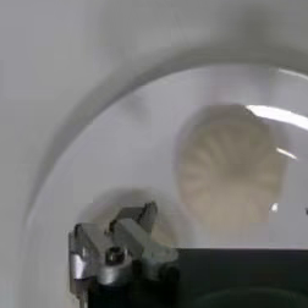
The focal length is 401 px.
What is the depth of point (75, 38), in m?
0.304
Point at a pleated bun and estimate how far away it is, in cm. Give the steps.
Pixel: (231, 165)
Edges: (190, 211), (271, 124)
Span in the image = sqrt((271 - 190)^2 + (211 - 124)^2) = 119 px
True span: about 9.1 cm
Depth = focal length * true span / span in the image = 401 * 9.1 / 119 = 30.7 cm
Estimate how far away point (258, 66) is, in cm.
28.7
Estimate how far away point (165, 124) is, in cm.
29.7
